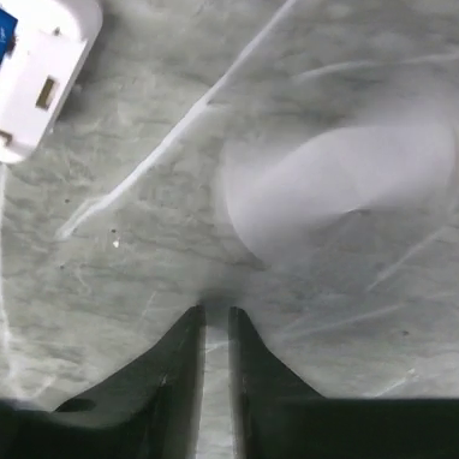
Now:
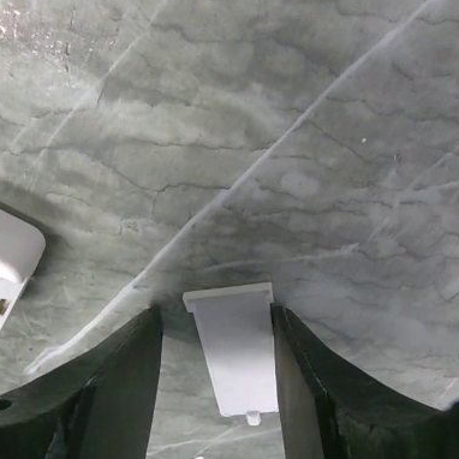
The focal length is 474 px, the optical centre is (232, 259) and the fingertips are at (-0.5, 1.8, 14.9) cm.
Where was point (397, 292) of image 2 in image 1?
out of view
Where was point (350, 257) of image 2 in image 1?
out of view
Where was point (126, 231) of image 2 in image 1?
[208, 10]
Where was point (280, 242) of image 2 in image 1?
[404, 32]
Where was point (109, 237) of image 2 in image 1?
[185, 19]
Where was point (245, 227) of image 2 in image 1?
[363, 7]
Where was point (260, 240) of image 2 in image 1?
[378, 29]
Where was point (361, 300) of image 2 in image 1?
out of view
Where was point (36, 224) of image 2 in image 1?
out of view
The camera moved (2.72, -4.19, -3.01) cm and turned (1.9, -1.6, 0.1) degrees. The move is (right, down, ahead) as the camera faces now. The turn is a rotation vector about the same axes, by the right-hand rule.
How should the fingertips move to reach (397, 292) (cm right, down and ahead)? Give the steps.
Match in image 1: out of view, so can't triangulate
Depth by eye ≈ 14.5 cm
Right of the camera = (x - centre x) × depth / focal length = (397 - 232) × 14.5 / 474 = 5.0 cm
Down from the camera = (y - centre y) × depth / focal length = (292 - 259) × 14.5 / 474 = 1.0 cm
From the fingertips = (right, down, depth) - fingertips = (5.0, 1.0, 14.5) - (-0.5, 1.8, 14.9) = (5.5, -0.8, -0.4) cm
Between the fingers? no
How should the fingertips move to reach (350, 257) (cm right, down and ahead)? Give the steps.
Match in image 1: out of view, so can't triangulate
Depth by eye ≈ 13.7 cm
Right of the camera = (x - centre x) × depth / focal length = (350 - 232) × 13.7 / 474 = 3.4 cm
Down from the camera = (y - centre y) × depth / focal length = (257 - 259) × 13.7 / 474 = -0.1 cm
From the fingertips = (right, down, depth) - fingertips = (3.4, -0.1, 13.7) - (-0.5, 1.8, 14.9) = (3.9, -1.9, -1.2) cm
Between the fingers? no
